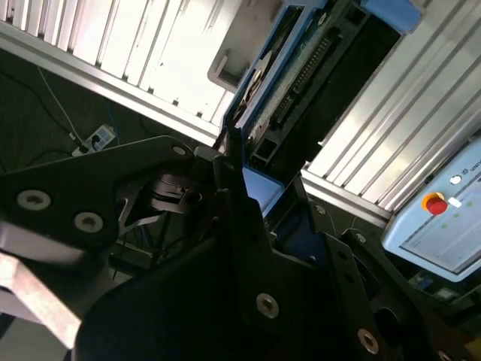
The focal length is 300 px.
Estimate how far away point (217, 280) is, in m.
0.073
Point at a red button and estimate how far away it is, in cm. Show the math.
Position in the image: (437, 206)
Opposite edges: (429, 199), (443, 212)
Span in the image = sqrt((443 - 429)^2 + (212 - 199)^2) = 19 px
Actual span: about 3.0 cm
Depth = focal length * actual span / span in the image = 300 * 3.0 / 19 = 47.4 cm
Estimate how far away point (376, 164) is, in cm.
50.7
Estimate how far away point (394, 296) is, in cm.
9.6
